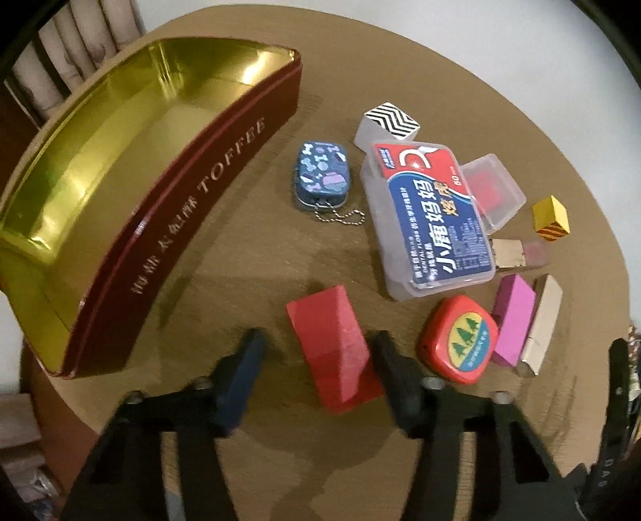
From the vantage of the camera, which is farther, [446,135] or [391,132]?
[446,135]

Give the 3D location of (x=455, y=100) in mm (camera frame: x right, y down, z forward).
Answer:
(131, -163, 164)

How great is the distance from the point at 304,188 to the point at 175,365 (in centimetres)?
10.8

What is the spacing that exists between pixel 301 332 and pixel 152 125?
17.0 cm

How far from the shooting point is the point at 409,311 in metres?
0.118

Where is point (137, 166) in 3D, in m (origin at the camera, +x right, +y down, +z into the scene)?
(-0.113, -0.067, 0.114)

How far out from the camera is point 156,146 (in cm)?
11.7

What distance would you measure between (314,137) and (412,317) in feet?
0.392

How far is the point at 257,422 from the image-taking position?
0.098 metres

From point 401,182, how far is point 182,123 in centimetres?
13.9

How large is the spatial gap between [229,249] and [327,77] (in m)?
0.160

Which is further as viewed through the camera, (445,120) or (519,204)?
(445,120)

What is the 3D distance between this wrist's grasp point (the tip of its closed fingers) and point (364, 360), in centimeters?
3.6

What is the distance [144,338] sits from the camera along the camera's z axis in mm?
102

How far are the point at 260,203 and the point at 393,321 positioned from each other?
0.091 meters

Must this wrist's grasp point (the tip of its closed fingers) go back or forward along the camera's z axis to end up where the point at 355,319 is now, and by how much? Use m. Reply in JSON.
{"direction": "back", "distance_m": 0.026}

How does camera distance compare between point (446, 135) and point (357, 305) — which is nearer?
point (357, 305)

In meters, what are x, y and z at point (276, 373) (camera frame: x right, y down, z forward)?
(-0.019, 0.046, 0.105)

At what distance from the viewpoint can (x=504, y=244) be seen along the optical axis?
12.8 cm

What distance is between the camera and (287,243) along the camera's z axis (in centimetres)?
12.0

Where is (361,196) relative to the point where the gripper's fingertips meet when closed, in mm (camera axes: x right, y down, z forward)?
(25, -77, 0)

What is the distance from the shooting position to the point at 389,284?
116mm

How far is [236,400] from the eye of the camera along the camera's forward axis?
0.071 m

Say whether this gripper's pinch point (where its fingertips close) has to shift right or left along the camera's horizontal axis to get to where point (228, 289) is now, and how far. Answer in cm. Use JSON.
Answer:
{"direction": "left", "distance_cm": 4.2}

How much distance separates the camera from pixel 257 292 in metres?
0.113
